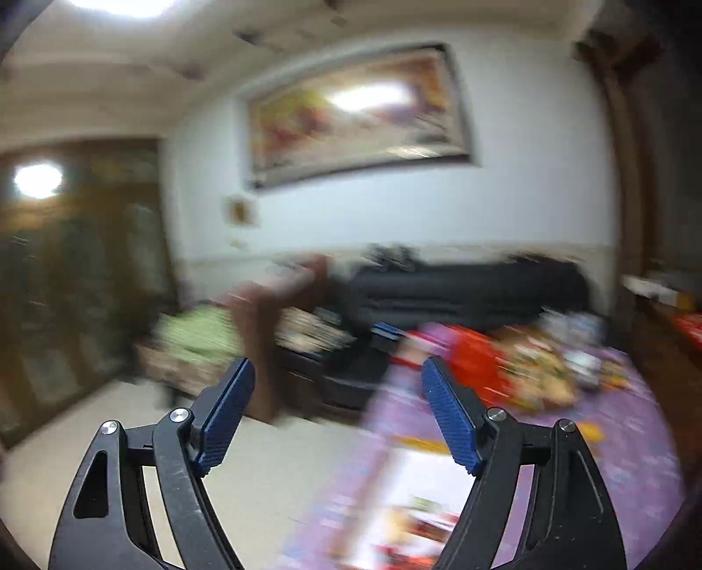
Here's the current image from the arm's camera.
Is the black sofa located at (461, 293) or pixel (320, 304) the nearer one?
black sofa located at (461, 293)

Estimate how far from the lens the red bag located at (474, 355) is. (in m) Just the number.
0.59

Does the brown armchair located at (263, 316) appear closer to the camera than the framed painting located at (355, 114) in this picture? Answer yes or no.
Yes.

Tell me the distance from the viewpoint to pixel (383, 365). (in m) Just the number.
1.46

